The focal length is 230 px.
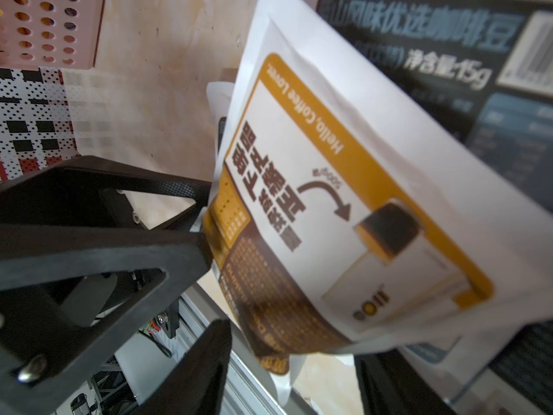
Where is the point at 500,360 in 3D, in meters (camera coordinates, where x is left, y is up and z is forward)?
(-0.069, -0.044, 0.068)

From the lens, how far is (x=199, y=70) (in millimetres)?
151

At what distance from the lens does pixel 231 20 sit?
124 millimetres

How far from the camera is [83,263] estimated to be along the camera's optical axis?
0.264 ft

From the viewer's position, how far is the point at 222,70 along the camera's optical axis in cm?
13.7

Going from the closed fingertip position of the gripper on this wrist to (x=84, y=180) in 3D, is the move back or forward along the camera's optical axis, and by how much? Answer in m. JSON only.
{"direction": "forward", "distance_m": 0.032}

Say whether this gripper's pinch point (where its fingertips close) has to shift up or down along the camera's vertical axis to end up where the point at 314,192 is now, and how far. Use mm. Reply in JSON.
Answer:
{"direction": "up", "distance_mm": 53}

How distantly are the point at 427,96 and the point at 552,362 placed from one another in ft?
0.252

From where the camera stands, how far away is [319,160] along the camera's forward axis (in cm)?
6.4

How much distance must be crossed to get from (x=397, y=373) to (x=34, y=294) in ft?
0.405

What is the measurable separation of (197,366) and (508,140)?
0.334ft

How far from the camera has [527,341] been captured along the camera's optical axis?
6.3cm

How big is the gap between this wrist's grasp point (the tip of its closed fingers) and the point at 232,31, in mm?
144

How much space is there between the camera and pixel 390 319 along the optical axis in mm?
62

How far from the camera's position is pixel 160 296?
0.098 meters

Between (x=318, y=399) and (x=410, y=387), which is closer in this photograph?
(x=410, y=387)

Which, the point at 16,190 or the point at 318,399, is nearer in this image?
the point at 16,190

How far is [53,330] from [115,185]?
0.067 m

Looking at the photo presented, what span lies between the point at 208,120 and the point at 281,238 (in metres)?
0.114

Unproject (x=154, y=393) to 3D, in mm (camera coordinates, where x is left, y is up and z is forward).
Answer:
(33, -46, 65)

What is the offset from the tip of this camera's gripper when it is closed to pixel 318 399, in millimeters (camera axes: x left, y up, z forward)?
(-21, -63, 51)

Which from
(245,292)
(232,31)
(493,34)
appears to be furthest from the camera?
(232,31)

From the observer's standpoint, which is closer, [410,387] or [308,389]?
[410,387]

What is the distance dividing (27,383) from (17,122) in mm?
523

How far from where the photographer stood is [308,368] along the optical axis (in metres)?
0.145

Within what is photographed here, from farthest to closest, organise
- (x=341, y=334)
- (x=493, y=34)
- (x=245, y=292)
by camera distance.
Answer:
(x=245, y=292)
(x=341, y=334)
(x=493, y=34)

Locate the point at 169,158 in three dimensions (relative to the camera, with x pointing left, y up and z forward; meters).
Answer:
(0.092, 0.040, 0.207)
